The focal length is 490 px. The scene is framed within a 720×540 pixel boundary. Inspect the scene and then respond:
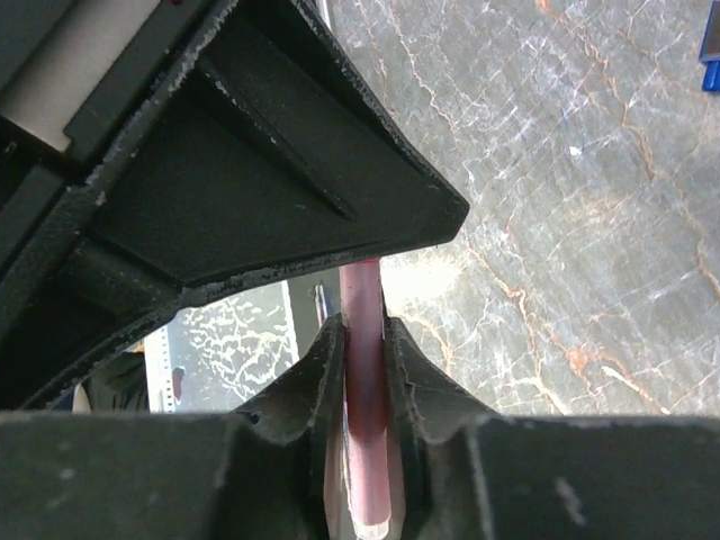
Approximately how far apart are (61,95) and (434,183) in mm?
85

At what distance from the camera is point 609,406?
231 mm

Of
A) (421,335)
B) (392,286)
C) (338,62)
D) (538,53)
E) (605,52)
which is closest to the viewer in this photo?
(338,62)

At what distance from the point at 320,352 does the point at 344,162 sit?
0.044 m

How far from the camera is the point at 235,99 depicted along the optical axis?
0.308ft

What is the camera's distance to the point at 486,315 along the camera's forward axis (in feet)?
0.937

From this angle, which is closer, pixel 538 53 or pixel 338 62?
pixel 338 62

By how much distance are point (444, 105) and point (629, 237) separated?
0.472 ft

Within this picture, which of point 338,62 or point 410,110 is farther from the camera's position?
point 410,110

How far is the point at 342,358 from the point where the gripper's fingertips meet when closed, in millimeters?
40

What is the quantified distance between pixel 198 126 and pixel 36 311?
44 millimetres

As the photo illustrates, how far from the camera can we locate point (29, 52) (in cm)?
6.5

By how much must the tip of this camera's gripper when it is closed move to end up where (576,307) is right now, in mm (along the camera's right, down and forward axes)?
(108, 2, 93)

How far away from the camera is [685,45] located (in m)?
0.204

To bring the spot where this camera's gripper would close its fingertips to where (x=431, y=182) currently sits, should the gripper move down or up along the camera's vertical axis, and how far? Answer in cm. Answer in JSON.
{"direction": "up", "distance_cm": 4.0}

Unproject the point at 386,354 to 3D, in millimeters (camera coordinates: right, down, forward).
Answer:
(7, 21, 118)

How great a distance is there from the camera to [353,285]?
0.131m

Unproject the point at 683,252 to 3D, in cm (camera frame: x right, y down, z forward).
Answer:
(14.0, -0.8, 20.5)

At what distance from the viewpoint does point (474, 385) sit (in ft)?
0.961

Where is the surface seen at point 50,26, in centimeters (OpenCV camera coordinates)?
(-4.1, -3.3, 6.6)

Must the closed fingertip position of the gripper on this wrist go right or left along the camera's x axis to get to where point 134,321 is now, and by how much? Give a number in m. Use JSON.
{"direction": "left", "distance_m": 0.041}

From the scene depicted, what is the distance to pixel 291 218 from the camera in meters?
0.107

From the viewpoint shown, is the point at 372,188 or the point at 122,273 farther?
the point at 372,188

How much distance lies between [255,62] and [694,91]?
19.5cm

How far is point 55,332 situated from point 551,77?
254 millimetres

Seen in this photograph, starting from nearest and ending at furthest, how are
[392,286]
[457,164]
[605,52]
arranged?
[605,52] → [457,164] → [392,286]

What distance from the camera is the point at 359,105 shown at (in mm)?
112
